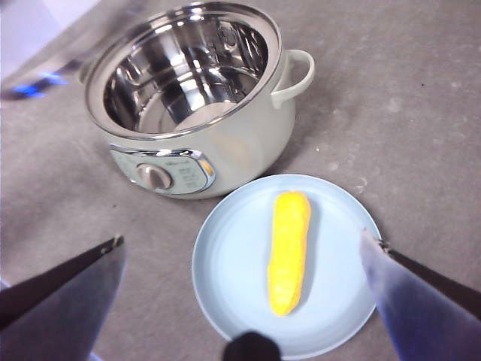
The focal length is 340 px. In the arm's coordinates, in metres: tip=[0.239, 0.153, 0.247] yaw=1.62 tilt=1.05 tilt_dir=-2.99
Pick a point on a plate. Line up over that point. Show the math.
Plate: pixel (234, 279)
Going straight down, the gripper lands: below the picture
Gap right in the picture ≈ -0.054 m
Gap up in the picture ≈ 0.082 m
Picture right, in the arm's axes = (cos(yaw), sin(yaw)) = (cos(1.62), sin(1.62)) = (-0.049, 0.999)
Picture up, in the arm's axes = (-sin(yaw), cos(yaw)) = (-0.999, -0.049)
Move = gap right * picture right + gap up * picture up = -0.054 * (-0.049, 0.999) + 0.082 * (-0.999, -0.049) = (-0.079, -0.058) m
Goal = tip + move = (0.239, 0.153) + (-0.079, -0.058) = (0.160, 0.095) m
Distance to move = sqrt((-0.079)^2 + (-0.058)^2) = 0.098 m
Lined up before the move (within 0.02 m)? 0.098 >= 0.02, so no
